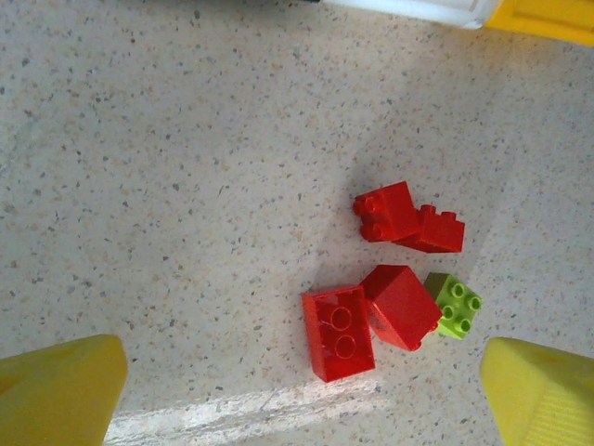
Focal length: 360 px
(1) depth from camera for the point at (x=242, y=93)
(in centimetres) Digits only.
Solution: 21.9
(2) Depth reading at the point at (x=435, y=171), in centimetres? Digits only.
Solution: 26.0
(3) camera to the red legos at (x=339, y=333) distance pls
(in centimetres) Digits only.
Solution: 20.6
(4) I want to know how far the table at (x=186, y=139) is from the camera. (in centimetres) Digits only.
Solution: 20.6
(5) Seen from the camera, which is farther off, the point at (x=437, y=148) or the point at (x=359, y=310)?
Solution: point at (x=437, y=148)
